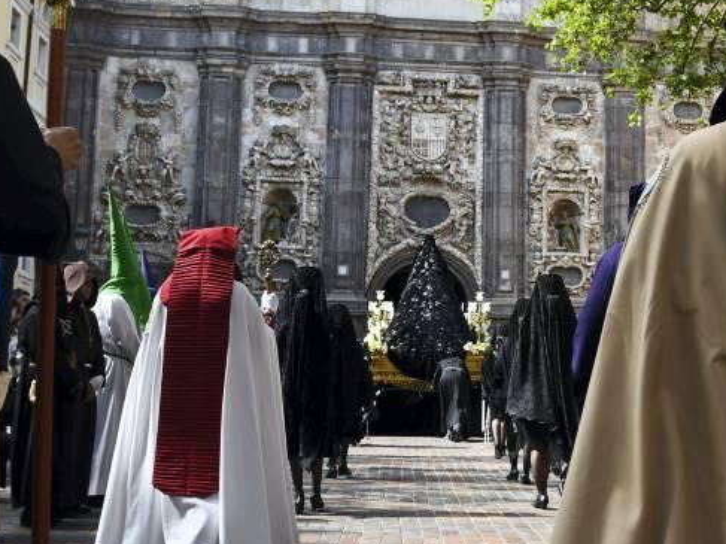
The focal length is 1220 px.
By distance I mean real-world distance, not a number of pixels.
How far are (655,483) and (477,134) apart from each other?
1271 inches

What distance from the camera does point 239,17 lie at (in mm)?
34672

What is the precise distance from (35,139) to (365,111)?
1267 inches

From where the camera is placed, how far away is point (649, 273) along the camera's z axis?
3.28 m

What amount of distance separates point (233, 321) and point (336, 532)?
292cm

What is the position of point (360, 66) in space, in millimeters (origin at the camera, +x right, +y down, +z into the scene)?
(-77, -5822, 34741)

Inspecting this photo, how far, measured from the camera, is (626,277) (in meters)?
3.35

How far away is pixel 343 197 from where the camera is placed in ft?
112

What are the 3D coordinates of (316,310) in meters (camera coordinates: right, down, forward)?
(-0.41, 0.35, 11.02)

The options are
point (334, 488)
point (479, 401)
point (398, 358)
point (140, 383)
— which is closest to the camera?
point (140, 383)

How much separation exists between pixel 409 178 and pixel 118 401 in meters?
24.1

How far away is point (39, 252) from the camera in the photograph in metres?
2.90

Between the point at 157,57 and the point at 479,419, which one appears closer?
the point at 479,419

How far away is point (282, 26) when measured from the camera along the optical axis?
116 feet

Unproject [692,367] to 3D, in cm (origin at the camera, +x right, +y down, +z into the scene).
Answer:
(88, 25, 321)

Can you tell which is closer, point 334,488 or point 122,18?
point 334,488

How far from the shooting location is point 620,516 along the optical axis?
10.3 feet

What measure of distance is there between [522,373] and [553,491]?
7.55 ft

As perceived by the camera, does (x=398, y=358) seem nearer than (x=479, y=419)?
Yes

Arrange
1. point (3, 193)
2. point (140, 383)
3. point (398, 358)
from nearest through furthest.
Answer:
point (3, 193)
point (140, 383)
point (398, 358)

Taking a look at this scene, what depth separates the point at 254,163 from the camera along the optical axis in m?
34.4

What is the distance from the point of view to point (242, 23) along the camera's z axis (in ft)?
114

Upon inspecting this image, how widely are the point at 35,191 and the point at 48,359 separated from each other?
28.3 inches
